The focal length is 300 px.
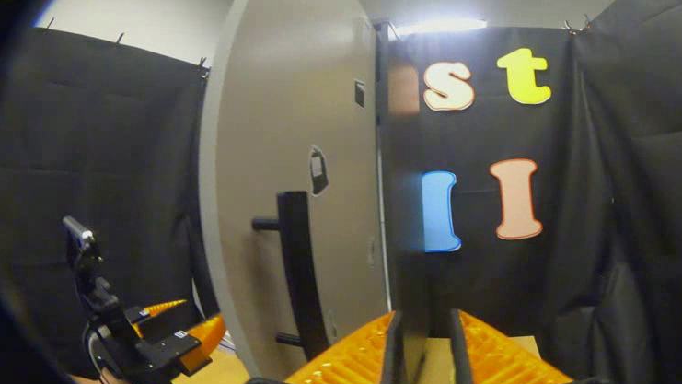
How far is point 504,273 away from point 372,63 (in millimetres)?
816

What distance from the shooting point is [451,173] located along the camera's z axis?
0.869 metres

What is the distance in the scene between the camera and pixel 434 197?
2.905 feet

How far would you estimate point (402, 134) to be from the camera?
521 mm

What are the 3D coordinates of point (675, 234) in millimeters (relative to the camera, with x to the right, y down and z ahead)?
(706, 116, 314)

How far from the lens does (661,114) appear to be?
334mm

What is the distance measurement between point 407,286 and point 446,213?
0.429m

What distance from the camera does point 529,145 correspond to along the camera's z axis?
0.767 meters

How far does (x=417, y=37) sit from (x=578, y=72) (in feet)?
1.979

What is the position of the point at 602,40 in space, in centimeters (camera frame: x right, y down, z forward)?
(73.3, -54.0, 50.2)

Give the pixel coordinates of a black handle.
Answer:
[294, 269]

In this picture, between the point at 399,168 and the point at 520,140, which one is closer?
the point at 399,168

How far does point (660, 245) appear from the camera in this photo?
1.213 feet

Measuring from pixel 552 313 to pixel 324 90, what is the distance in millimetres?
1029

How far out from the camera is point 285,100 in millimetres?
222

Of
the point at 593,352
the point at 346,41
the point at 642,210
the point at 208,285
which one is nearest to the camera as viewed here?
the point at 346,41

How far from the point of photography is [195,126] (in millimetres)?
1332

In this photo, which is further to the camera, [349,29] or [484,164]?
[484,164]
